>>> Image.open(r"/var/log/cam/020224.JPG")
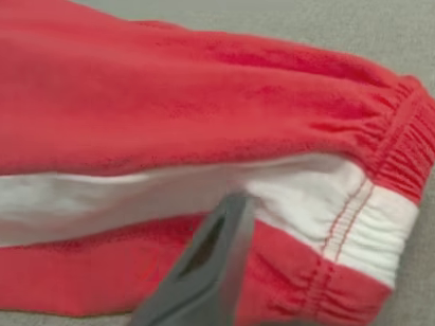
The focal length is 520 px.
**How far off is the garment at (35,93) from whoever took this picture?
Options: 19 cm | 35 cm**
19 cm

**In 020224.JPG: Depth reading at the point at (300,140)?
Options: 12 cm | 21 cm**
12 cm

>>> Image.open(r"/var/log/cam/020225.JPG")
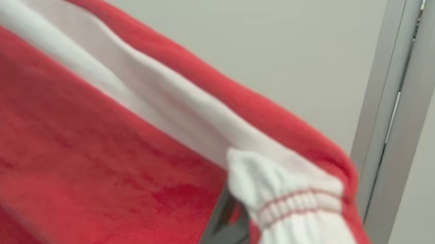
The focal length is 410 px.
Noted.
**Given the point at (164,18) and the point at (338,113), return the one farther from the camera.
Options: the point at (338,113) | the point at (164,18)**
the point at (164,18)

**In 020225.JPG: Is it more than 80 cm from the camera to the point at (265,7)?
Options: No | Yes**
No

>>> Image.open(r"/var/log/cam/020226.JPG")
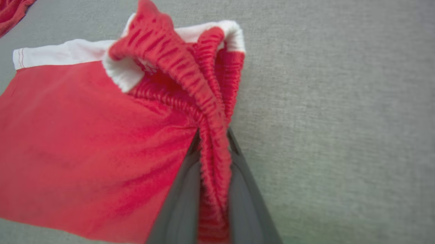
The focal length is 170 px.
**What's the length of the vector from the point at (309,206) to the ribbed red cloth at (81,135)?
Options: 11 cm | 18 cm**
18 cm

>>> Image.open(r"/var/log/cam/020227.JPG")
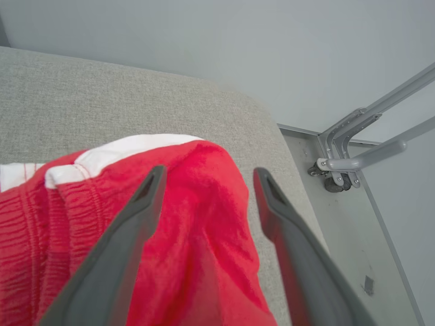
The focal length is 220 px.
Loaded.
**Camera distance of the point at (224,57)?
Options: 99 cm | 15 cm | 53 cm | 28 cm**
53 cm

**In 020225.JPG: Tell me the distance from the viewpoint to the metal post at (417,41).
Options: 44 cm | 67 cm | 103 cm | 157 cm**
44 cm

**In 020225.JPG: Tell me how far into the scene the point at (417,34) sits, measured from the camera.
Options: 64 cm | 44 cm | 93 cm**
44 cm

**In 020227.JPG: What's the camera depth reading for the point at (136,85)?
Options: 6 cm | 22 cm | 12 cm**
22 cm

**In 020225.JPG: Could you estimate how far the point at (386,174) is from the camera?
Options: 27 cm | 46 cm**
46 cm

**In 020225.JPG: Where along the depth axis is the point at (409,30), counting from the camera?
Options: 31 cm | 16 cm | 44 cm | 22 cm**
44 cm

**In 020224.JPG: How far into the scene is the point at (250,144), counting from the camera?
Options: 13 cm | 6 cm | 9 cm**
13 cm

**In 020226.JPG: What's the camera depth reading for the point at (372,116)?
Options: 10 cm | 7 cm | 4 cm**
10 cm

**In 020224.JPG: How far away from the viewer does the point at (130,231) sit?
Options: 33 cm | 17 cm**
17 cm

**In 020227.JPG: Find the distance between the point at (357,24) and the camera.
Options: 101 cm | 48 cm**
48 cm

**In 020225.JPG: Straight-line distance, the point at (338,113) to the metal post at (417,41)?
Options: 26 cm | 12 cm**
12 cm

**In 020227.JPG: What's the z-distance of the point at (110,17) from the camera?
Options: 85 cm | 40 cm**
40 cm

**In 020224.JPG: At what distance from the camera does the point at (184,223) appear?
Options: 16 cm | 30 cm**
16 cm

